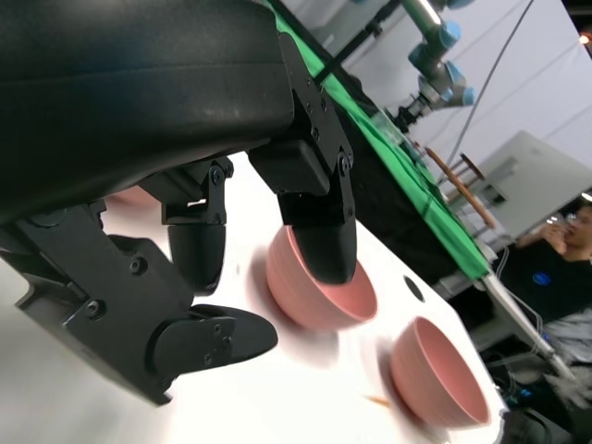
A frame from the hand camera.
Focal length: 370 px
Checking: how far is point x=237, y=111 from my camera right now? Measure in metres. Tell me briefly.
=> The range from the camera to point x=237, y=111 is 0.079 metres.
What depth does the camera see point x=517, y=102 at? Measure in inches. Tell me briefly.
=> Point x=517, y=102 has a depth from the camera of 86.4 inches.
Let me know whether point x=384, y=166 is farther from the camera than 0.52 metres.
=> Yes
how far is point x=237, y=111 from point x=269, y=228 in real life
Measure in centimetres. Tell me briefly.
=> A string stretched from point x=269, y=228 to point x=237, y=111 would measure 34.6 centimetres.
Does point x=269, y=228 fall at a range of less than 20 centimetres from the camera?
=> No
